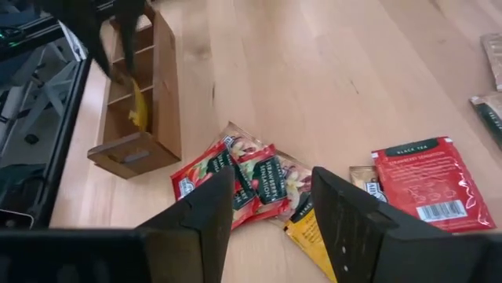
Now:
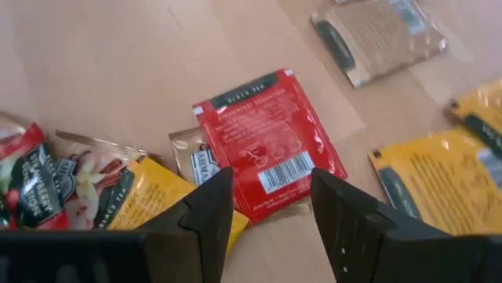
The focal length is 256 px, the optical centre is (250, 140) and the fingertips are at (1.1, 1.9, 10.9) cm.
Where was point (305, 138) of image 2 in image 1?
[459, 190]
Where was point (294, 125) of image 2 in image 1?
[450, 179]
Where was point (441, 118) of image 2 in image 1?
out of view
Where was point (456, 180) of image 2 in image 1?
out of view
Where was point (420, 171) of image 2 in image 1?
out of view
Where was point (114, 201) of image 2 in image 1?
[310, 201]
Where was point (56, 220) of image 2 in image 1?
[279, 203]
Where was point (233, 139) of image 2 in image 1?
[399, 179]
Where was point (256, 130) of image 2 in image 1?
[418, 177]
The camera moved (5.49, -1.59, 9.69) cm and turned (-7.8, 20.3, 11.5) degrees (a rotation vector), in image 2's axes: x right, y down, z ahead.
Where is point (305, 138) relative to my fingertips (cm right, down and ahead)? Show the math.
Match in image 1: (459, 190)
Lens distortion: small, but the point shifts too little to triangulate reliably
Estimated depth ≈ 14.6 cm
Right of the camera = (x − centre x) × depth / focal length = (305 − 250) × 14.6 / 256 = 3.1 cm
Down from the camera = (y − centre y) × depth / focal length = (138 − 140) × 14.6 / 256 = -0.1 cm
From the fingertips = (right, down, depth) − fingertips = (3.1, -0.1, 14.6) − (1.1, 1.9, 10.9) = (2.0, -2.0, 3.7) cm
Between the fingers? no
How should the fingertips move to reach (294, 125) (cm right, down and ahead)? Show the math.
Match in image 1: (450, 179)
Lens distortion: small, but the point shifts too little to triangulate reliably
Estimated depth ≈ 14.9 cm
Right of the camera = (x − centre x) × depth / focal length = (294 − 250) × 14.9 / 256 = 2.6 cm
Down from the camera = (y − centre y) × depth / focal length = (125 − 140) × 14.9 / 256 = -0.9 cm
From the fingertips = (right, down, depth) − fingertips = (2.6, -0.9, 14.9) − (1.1, 1.9, 10.9) = (1.5, -2.8, 4.0) cm
Between the fingers? no
